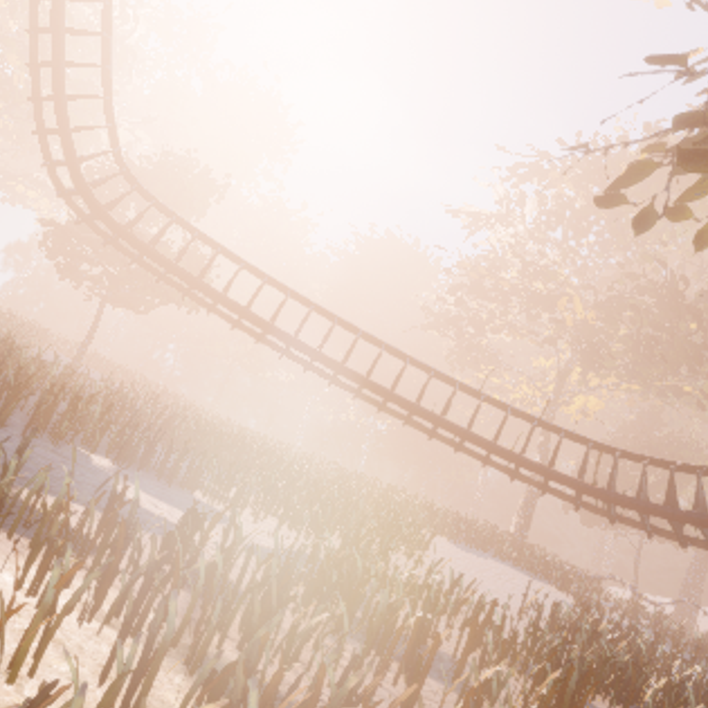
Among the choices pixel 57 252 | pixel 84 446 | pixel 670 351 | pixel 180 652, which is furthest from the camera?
pixel 670 351

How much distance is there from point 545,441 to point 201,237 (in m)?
26.7

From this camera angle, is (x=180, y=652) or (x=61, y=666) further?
(x=180, y=652)

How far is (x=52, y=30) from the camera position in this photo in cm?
1821

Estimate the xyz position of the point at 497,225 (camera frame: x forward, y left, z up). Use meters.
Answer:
(44.37, -8.70, 8.10)

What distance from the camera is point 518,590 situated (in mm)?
29066

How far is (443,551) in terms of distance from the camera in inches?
1224

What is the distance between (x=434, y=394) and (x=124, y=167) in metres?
50.2

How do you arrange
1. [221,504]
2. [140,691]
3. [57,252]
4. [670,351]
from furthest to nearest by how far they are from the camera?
[670,351] → [57,252] → [221,504] → [140,691]

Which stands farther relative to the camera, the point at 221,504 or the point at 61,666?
the point at 221,504

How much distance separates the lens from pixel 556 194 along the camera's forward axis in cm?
4218

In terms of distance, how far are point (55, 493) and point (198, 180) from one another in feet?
82.5

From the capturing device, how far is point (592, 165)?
3869 centimetres

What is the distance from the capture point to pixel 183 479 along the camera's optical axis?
1781 centimetres

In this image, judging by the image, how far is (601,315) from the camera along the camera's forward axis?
39315 mm

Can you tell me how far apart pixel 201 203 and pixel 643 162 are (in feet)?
87.5

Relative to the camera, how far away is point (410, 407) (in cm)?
2342

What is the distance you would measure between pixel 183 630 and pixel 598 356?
3243cm

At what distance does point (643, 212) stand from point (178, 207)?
26.9 meters

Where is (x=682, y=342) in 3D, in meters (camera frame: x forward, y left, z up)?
(35.50, -15.56, 0.75)

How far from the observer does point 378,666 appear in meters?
10.4

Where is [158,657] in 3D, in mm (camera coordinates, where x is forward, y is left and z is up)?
(6176, 1669, -2518)

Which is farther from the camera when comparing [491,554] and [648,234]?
[648,234]
